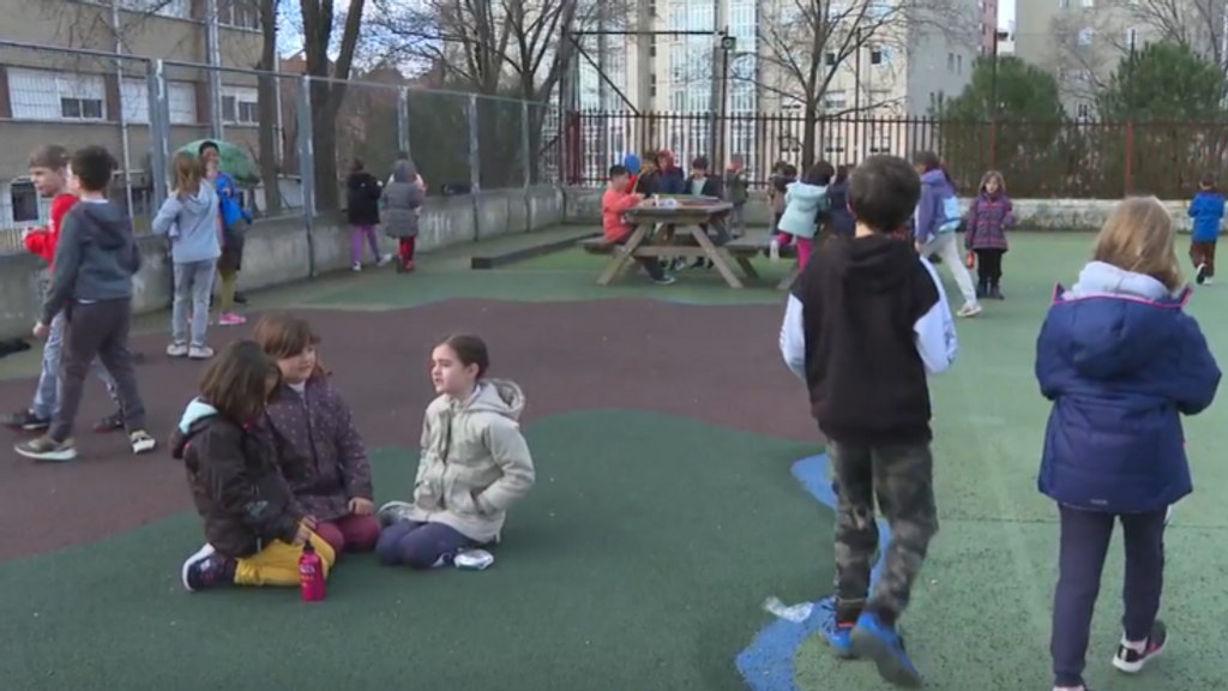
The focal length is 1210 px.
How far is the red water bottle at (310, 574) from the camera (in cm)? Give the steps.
Opposite edges: (309, 539), (313, 601)
Actual span ~ 22.2 cm
Apparent span = sqrt((313 - 309)**2 + (601 - 539)**2) = 62 px
Depth = focal length * actual span / apparent span = 1210 * 22.2 / 62 = 433.3 cm
